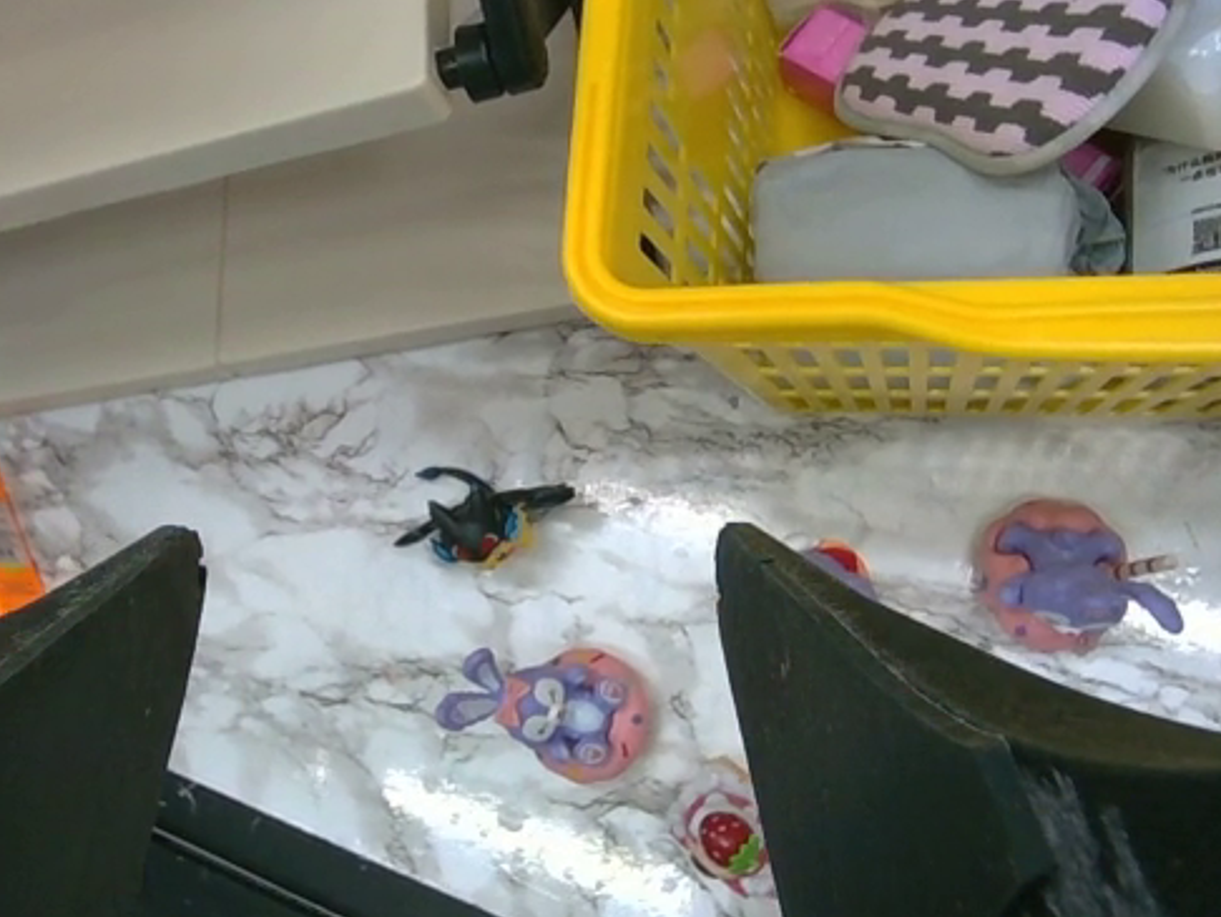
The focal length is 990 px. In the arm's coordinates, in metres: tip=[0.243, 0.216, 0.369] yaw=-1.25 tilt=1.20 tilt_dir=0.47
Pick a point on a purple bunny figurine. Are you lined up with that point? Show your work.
Purple bunny figurine: at (579, 707)
Spot straight below the gripper: (746, 665)
Offset right in the picture ≈ -0.076 m
Offset up in the picture ≈ -0.018 m
Picture right, in the arm's axes = (cos(yaw), sin(yaw)) = (cos(-1.25), sin(-1.25)) = (0.315, -0.949)
Picture up, in the arm's axes = (-sin(yaw), cos(yaw)) = (0.949, 0.315)
Move = offset right · picture right + offset up · picture up = -0.076 · (0.315, -0.949) + (-0.018) · (0.949, 0.315) = (-0.041, 0.066) m
Target = tip + move = (0.243, 0.216) + (-0.041, 0.066) = (0.202, 0.282) m
Length of the move = √((-0.041)² + 0.066²) = 0.078 m
Lined up (within 0.02 m)? 0.078 ≥ 0.02, so no
